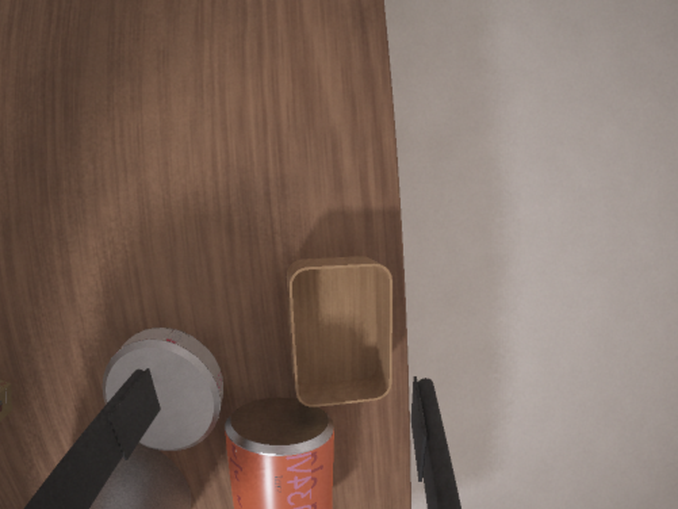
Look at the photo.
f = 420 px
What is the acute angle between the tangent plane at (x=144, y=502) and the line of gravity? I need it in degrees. 0°
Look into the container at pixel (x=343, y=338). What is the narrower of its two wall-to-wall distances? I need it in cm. 6.2 cm
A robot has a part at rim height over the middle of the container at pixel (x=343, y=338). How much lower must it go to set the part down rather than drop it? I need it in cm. 3.4 cm
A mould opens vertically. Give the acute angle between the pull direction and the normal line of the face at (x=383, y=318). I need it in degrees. 89°
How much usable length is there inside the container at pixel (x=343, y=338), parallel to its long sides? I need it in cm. 9.2 cm
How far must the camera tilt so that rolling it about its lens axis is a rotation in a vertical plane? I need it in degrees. 78°
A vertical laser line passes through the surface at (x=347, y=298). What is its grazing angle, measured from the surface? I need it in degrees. 90°
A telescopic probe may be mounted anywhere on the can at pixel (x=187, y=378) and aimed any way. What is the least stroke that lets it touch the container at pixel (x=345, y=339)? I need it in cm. 5.2 cm
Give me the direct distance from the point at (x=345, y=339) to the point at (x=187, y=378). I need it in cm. 11.7 cm
